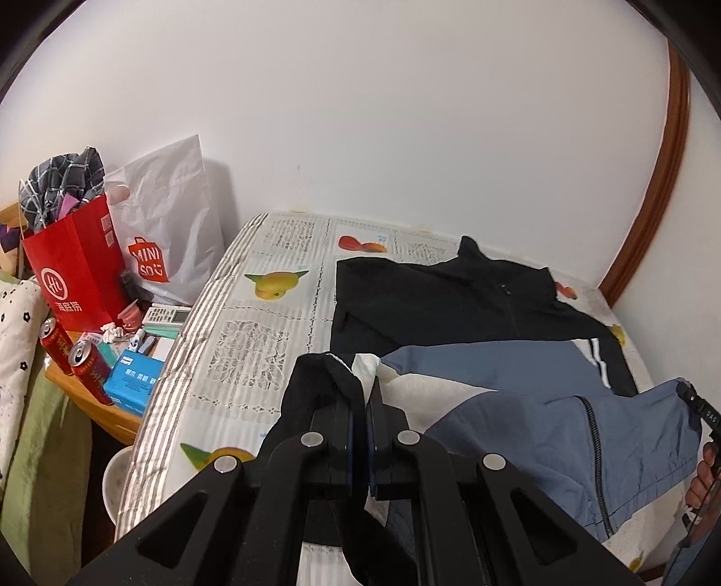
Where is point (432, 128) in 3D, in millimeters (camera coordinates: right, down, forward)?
(127, -317, 394)

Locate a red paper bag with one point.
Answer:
[76, 270]

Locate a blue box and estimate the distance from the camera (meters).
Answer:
[133, 378], 0.314 meters

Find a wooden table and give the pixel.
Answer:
[103, 410]

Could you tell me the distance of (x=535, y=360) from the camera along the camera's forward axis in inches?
11.91

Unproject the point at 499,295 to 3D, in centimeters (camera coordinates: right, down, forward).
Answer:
(23.3, -2.8, 42.0)

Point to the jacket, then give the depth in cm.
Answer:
(473, 306), 38.5 cm

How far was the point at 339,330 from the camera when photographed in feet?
0.988

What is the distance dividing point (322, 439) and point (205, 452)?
0.584 ft

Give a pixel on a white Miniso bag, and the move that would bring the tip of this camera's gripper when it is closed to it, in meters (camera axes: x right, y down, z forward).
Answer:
(166, 216), offset (-0.325, -0.196, 0.240)

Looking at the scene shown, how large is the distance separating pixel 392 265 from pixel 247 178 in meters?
0.329

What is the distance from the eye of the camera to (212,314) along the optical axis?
0.295m

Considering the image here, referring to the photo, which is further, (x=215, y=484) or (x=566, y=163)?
(x=566, y=163)

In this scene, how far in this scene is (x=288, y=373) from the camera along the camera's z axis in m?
0.258

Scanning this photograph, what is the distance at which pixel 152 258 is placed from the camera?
1.350 feet

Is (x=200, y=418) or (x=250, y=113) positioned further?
(x=250, y=113)

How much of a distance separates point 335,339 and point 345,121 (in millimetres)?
364

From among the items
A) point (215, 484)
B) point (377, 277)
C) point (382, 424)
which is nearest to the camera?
point (215, 484)

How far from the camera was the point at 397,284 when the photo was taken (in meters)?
0.361

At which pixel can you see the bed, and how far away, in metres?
(252, 315), 0.302 metres

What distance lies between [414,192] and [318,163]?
0.183 meters

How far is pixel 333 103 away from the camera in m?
0.369

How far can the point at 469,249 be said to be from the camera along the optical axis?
480mm
